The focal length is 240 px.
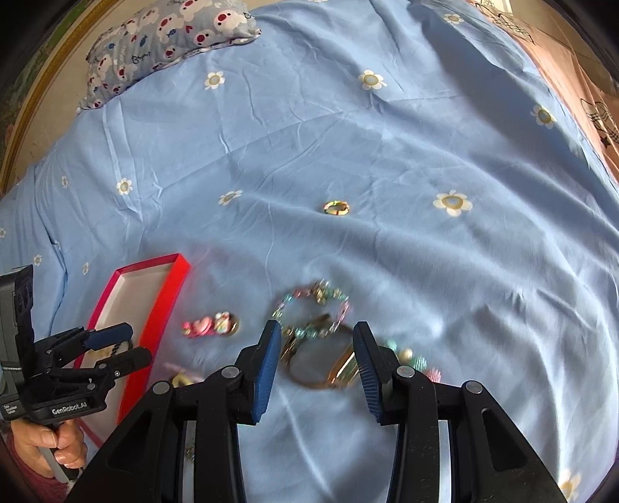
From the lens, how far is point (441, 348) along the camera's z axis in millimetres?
146

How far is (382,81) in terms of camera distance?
316mm

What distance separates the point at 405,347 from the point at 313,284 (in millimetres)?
97

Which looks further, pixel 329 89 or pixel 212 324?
pixel 329 89

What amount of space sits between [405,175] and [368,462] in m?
0.32

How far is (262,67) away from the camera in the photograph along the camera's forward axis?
34.8cm

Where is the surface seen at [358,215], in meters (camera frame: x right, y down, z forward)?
(0.049, -0.056, 0.256)

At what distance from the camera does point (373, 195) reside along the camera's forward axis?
0.27m

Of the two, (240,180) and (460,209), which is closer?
(460,209)

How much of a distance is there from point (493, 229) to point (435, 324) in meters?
0.12

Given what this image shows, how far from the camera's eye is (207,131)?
404mm

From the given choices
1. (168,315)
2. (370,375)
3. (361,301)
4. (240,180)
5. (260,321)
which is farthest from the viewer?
(240,180)

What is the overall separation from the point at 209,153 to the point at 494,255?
19.81 inches

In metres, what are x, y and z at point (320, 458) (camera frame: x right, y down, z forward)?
(0.004, 0.127, 0.119)

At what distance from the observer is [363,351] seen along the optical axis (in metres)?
0.10

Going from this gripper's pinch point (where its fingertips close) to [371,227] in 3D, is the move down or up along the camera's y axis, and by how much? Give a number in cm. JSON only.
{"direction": "up", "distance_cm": 7.3}

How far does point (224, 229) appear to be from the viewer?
318 millimetres

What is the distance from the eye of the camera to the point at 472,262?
16.3 cm

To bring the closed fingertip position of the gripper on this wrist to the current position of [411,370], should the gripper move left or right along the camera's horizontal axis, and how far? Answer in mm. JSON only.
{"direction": "right", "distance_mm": 34}

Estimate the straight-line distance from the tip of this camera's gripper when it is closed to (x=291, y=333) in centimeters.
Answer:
6.5

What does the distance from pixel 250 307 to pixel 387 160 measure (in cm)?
27.3

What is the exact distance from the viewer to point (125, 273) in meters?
0.34

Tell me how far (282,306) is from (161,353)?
0.16 m

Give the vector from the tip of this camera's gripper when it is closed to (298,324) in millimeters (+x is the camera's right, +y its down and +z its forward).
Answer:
(-15, 12, 67)

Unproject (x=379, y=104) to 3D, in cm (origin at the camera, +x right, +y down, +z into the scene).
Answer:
(11.2, -28.0, 33.2)

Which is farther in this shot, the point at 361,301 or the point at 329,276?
the point at 329,276

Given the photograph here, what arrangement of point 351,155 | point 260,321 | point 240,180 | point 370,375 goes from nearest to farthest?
point 370,375
point 260,321
point 351,155
point 240,180
